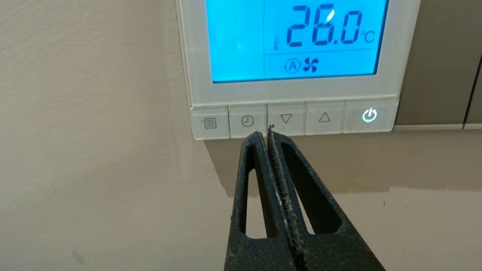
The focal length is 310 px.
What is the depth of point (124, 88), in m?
0.14
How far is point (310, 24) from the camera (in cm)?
10.9
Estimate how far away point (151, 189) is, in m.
0.16
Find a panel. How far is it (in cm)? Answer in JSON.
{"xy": [298, 93], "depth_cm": 12.0}
